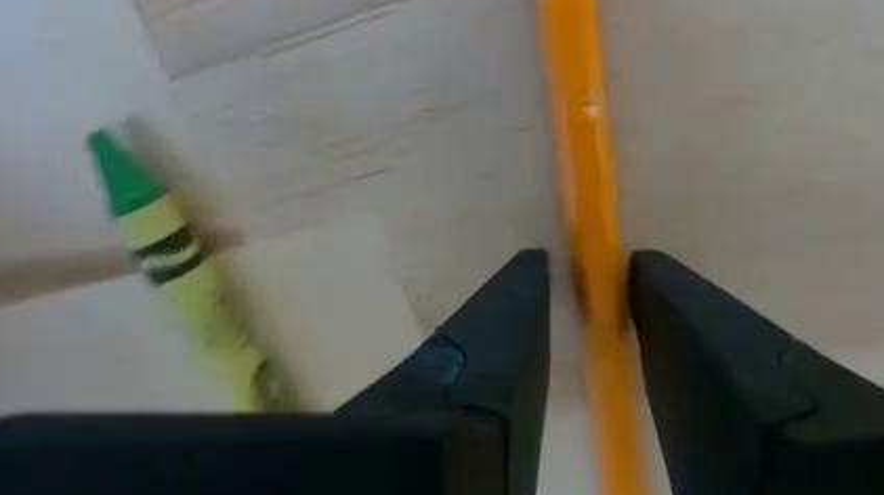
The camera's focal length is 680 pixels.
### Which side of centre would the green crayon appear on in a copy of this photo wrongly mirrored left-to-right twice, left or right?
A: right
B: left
B

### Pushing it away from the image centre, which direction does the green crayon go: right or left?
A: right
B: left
B

